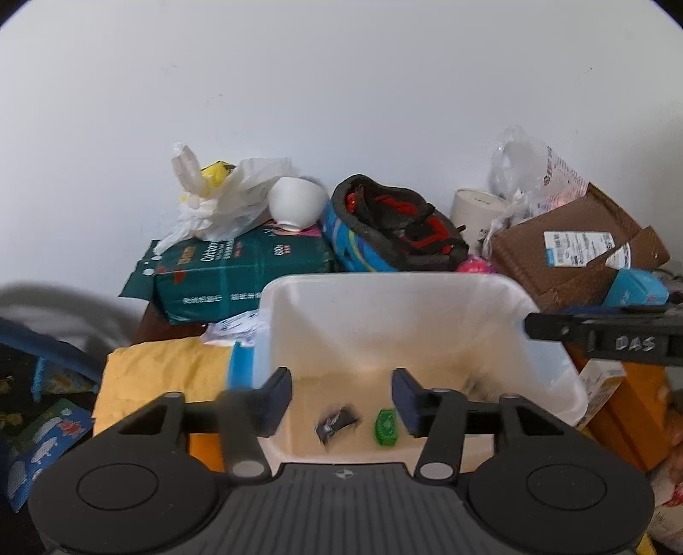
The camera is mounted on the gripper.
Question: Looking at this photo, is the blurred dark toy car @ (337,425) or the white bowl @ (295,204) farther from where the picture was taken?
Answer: The white bowl is the farther one.

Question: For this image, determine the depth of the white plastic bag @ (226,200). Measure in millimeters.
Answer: That's 406 mm.

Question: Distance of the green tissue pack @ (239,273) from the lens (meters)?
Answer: It's 0.424 m away.

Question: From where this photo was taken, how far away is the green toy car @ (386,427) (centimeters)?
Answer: I'd estimate 31.9 cm.

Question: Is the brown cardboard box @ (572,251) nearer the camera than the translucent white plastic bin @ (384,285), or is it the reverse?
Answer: The translucent white plastic bin is the nearer one.

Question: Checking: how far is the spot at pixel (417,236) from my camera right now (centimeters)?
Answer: I'd estimate 59.6 cm.

